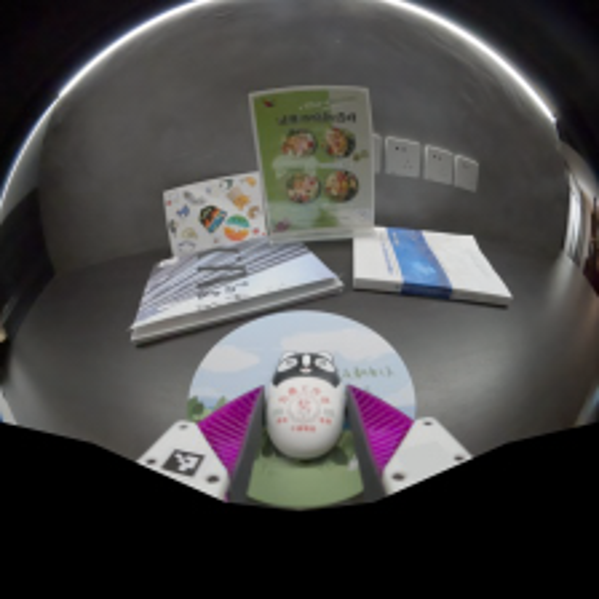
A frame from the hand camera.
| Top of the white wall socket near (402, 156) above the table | 23 centimetres. |
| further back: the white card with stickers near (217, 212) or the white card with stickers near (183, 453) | The white card with stickers near (217, 212). |
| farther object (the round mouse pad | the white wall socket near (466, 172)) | The white wall socket. |
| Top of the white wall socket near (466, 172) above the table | 23 centimetres. |
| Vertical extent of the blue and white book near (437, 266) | 3 centimetres. |
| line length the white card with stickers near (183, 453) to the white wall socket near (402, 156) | 59 centimetres. |
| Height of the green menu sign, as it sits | 30 centimetres. |
